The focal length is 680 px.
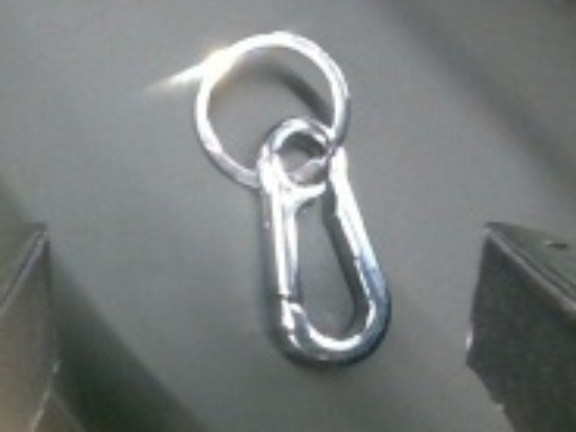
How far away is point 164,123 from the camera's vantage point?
0.140m

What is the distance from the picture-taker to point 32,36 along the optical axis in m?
0.139

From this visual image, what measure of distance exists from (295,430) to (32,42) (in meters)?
0.097

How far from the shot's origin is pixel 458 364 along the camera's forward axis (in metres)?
0.143

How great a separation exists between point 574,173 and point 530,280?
0.070 meters

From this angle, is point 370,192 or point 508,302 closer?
point 508,302

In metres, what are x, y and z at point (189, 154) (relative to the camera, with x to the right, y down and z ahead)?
(-0.021, -0.013, 0.140)

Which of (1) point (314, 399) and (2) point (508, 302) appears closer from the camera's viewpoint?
(2) point (508, 302)

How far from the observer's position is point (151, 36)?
0.142 metres

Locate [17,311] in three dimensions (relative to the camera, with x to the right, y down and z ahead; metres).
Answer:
(-0.033, 0.012, 0.080)

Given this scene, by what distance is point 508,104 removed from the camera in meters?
0.150

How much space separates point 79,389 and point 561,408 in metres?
0.089

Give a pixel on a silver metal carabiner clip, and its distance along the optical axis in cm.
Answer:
(320,261), 14.1 cm

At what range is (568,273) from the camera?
8.7cm

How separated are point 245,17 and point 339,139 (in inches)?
1.29

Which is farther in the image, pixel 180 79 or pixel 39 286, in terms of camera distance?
pixel 180 79

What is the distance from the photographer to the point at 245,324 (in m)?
0.138

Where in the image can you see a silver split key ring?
(270, 108)

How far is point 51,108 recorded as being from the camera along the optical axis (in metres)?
0.137
